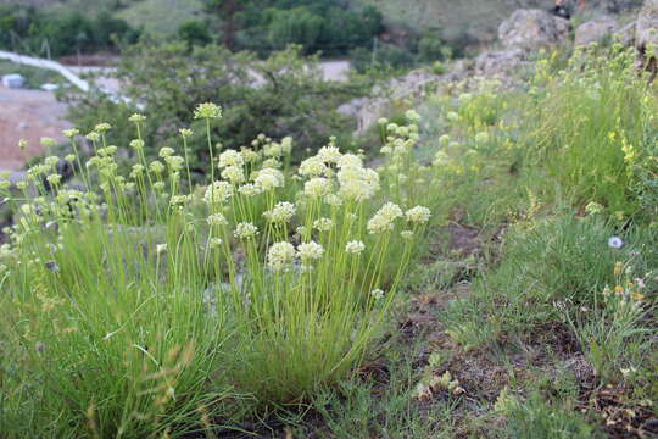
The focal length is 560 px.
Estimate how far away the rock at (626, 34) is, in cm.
692.6
